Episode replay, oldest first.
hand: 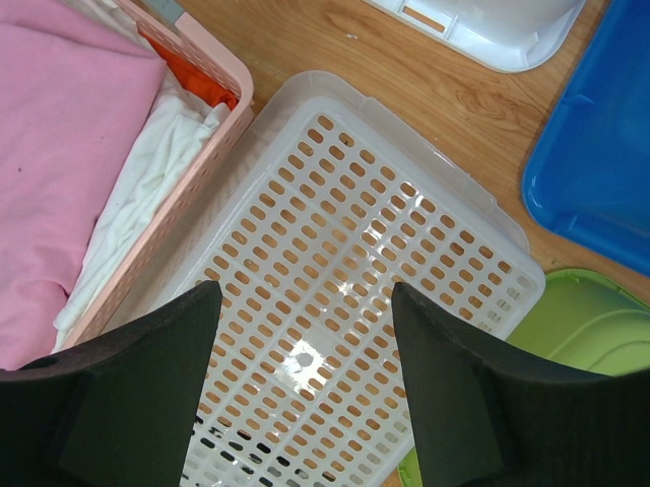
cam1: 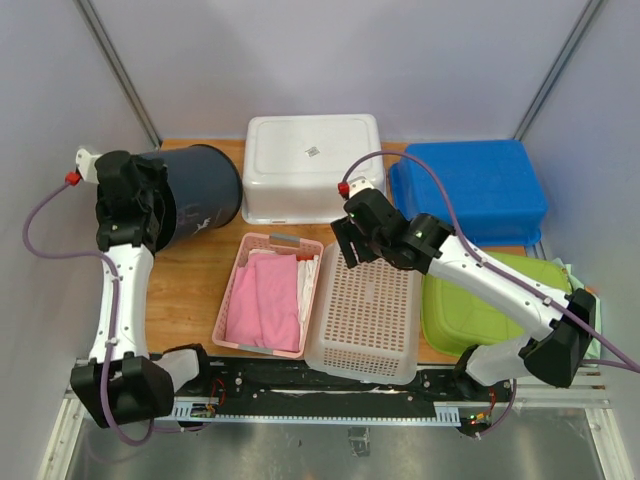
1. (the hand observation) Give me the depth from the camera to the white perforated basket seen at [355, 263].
Somewhere near 0.241 metres.
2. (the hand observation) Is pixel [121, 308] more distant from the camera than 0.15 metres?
Yes.
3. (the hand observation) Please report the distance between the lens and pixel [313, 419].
I'd say 0.252 metres.
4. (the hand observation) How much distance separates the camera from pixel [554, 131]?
0.326 metres, roughly.
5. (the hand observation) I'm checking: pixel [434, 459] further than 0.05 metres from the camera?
Yes.
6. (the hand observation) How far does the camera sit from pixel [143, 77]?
It's 0.269 metres away.
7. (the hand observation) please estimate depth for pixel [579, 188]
Its depth is about 0.302 metres.
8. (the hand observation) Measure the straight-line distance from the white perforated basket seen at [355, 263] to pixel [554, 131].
I get 0.221 metres.
